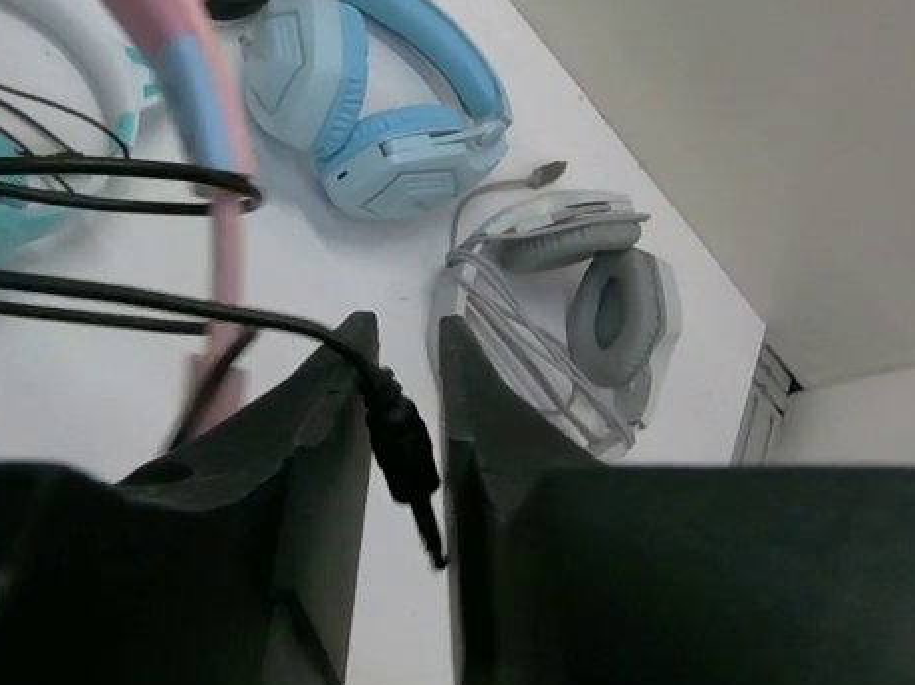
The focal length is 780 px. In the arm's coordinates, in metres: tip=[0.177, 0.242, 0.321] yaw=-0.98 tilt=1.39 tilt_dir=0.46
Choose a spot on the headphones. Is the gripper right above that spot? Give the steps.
Headphones: at (390, 165)
Spot straight below the gripper: (56, 508)
Gap right in the picture ~ 0.136 m
Gap up in the picture ~ 0.208 m
Picture right, in the arm's axes = (cos(yaw), sin(yaw)) = (cos(-0.98), sin(-0.98)) = (0.557, -0.830)
Picture up, in the arm's axes = (-sin(yaw), cos(yaw)) = (0.830, 0.557)
Move = gap right * picture right + gap up * picture up = 0.136 * (0.557, -0.830) + 0.208 * (0.830, 0.557) = (0.248, 0.003) m
Goal = tip + move = (0.177, 0.242) + (0.248, 0.003) = (0.425, 0.245) m
Length of the move = sqrt(0.248**2 + 0.003**2) = 0.248 m
Lined up (within 0.02 m)? 0.248 >= 0.02, so no
